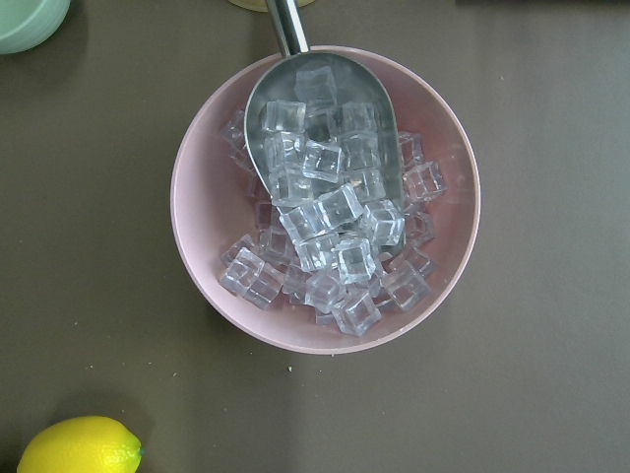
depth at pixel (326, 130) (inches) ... 12
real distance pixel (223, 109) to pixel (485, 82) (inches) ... 9
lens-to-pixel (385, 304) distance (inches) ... 12
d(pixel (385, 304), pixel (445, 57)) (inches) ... 9
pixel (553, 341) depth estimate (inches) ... 15
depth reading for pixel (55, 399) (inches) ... 15
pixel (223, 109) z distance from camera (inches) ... 12
